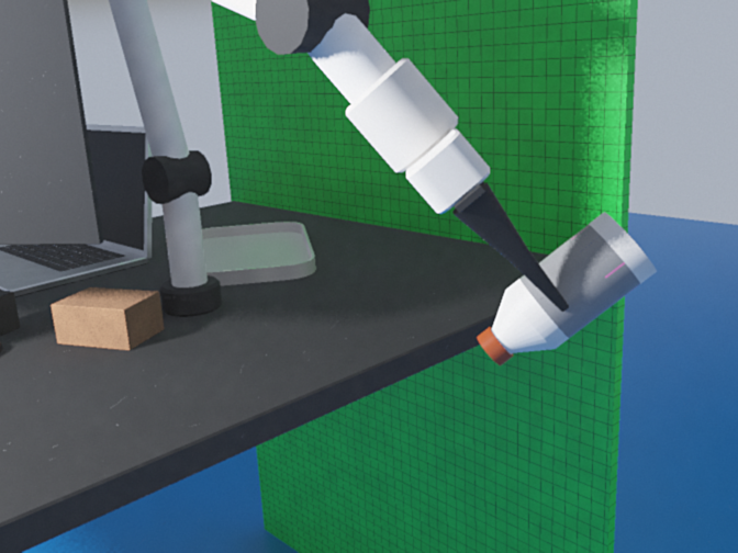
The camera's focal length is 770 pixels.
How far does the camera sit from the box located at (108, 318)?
about 853 mm
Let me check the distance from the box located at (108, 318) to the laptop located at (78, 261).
about 403 mm
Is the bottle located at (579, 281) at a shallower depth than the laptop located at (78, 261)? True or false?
true
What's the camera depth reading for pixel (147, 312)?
about 884 mm
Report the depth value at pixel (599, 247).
about 584 mm
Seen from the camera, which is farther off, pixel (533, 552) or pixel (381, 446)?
pixel (381, 446)
